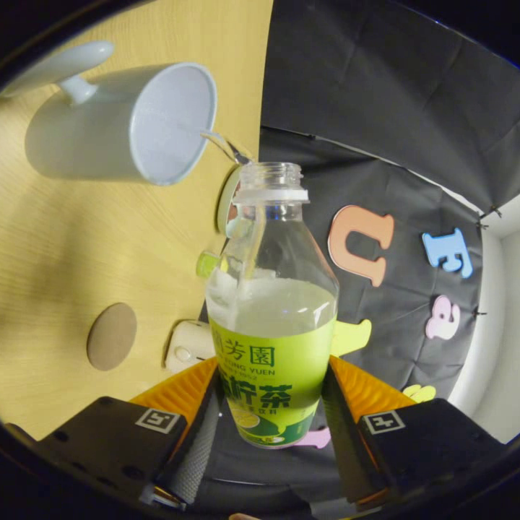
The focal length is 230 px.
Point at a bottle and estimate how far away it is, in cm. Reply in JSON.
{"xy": [271, 287], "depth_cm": 9.2}
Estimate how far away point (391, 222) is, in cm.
84.4
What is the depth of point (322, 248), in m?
0.778
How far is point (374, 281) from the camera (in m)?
0.799
